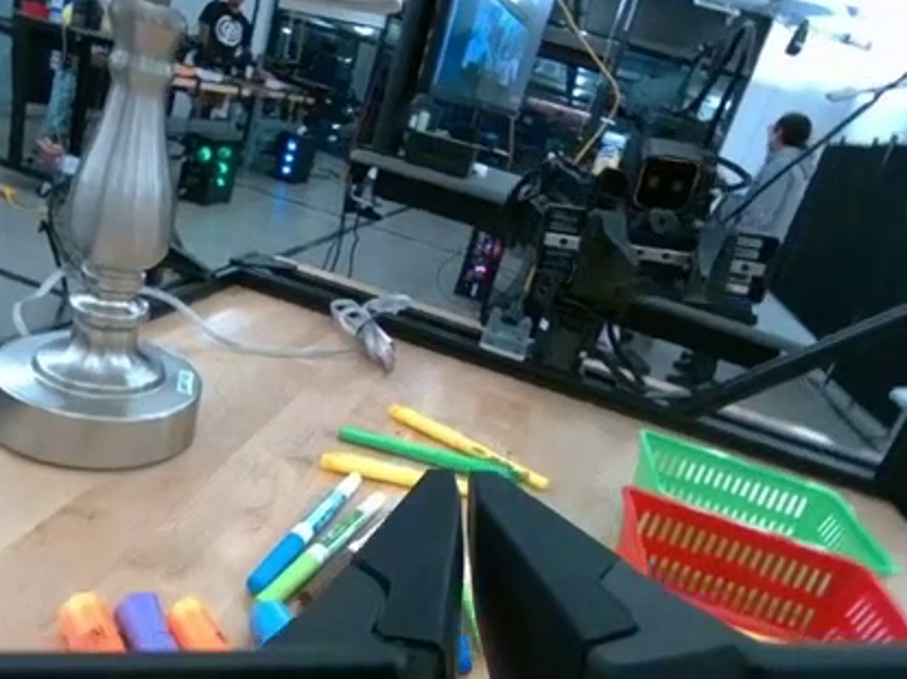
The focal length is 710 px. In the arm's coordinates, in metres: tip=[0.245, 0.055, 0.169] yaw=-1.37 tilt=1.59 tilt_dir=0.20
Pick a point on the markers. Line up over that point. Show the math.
Markers: at (339, 527)
Going straight down, the gripper lands: below the picture
Error right in the picture: about 0.001 m
Error up in the picture: about 0.256 m
Picture right, in the arm's axes = (cos(yaw), sin(yaw)) = (cos(-1.37), sin(-1.37)) = (0.199, -0.980)
Picture up, in the arm's axes = (-sin(yaw), cos(yaw)) = (0.980, 0.199)
Move = error right * picture right + error up * picture up = 0.001 * (0.199, -0.980) + 0.256 * (0.980, 0.199) = (0.251, 0.050) m
Target = tip + move = (0.245, 0.055) + (0.251, 0.050) = (0.496, 0.105) m
Distance to move = sqrt(0.251^2 + 0.050^2) = 0.256 m
Lined up already (within 0.02 m)? 0.256 >= 0.02, so no
